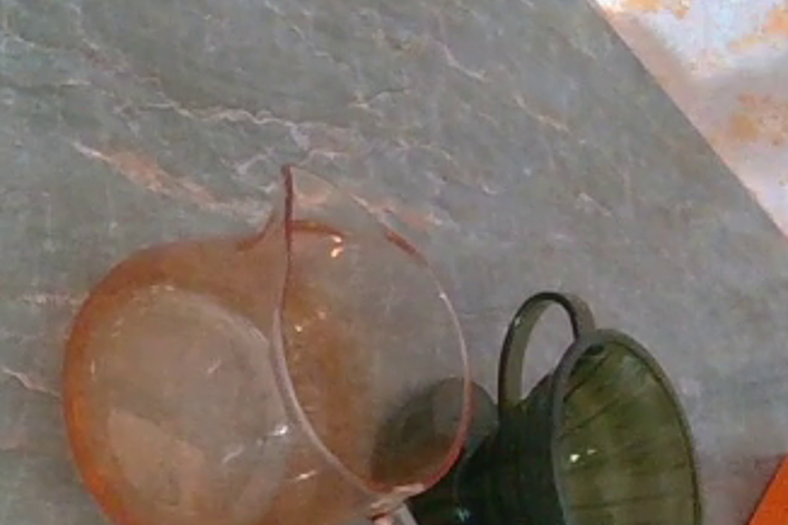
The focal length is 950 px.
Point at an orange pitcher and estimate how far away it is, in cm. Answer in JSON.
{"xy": [298, 429], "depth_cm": 22.7}
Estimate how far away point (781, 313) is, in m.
0.729
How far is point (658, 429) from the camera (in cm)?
37.7
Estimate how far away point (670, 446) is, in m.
0.377
